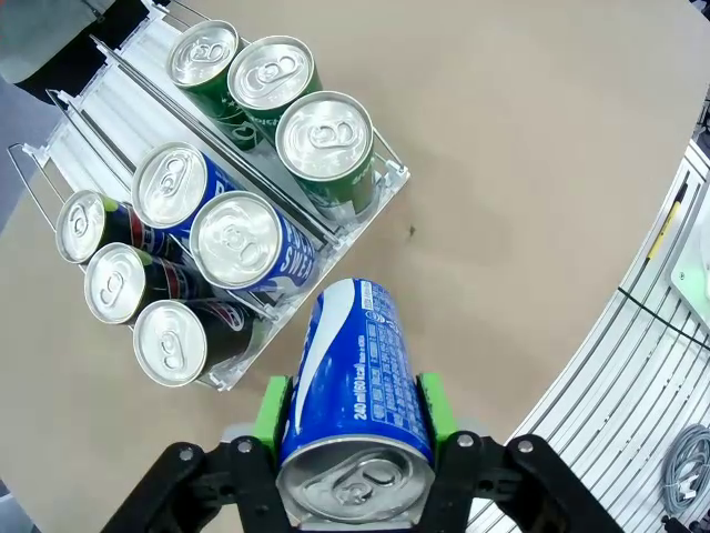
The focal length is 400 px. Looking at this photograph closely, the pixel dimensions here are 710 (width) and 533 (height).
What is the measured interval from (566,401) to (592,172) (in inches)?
11.40

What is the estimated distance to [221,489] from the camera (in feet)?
0.31

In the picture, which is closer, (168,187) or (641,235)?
(168,187)

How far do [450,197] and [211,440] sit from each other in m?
0.32

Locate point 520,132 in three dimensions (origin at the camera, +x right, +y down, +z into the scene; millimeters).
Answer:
(154, -129, 340)

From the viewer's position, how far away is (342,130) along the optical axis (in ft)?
0.67

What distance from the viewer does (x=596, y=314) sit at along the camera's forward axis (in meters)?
0.32

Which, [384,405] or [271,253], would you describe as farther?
[271,253]

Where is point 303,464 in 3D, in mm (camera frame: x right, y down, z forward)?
(-15, 54, 101)

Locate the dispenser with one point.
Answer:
[377,198]

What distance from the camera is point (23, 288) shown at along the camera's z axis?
36.3 cm

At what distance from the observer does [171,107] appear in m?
0.36

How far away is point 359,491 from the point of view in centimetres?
10.2

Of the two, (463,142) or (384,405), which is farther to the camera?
(463,142)

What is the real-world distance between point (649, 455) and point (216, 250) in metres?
0.62

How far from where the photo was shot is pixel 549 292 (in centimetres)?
32.8

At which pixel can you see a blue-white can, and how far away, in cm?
(353,394), 11.5 cm

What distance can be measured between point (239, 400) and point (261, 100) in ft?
0.84

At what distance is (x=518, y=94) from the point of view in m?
0.34
